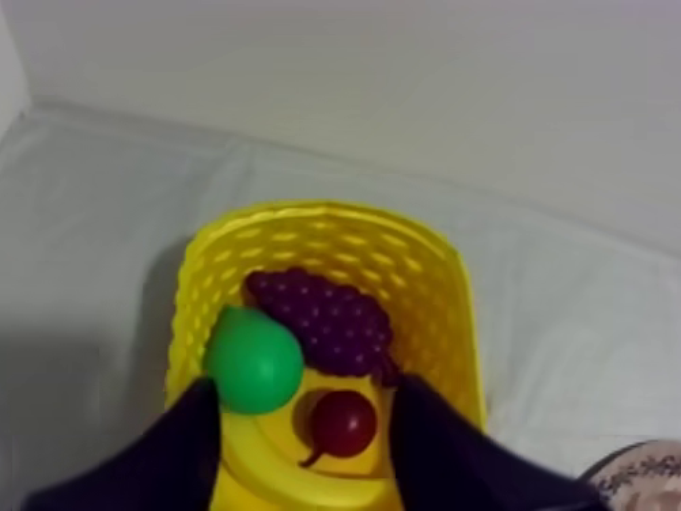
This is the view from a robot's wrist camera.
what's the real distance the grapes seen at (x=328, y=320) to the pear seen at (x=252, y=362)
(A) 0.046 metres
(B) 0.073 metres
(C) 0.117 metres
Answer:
(B)
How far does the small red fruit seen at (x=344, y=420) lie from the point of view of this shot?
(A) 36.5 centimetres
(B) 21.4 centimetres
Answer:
(A)
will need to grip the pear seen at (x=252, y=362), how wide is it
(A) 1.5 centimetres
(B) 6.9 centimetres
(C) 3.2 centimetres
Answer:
(B)
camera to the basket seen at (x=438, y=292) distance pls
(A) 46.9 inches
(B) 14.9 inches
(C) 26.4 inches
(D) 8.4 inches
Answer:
(B)
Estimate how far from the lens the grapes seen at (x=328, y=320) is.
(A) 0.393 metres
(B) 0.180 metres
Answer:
(A)
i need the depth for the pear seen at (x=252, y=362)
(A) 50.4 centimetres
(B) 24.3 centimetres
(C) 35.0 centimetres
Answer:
(C)
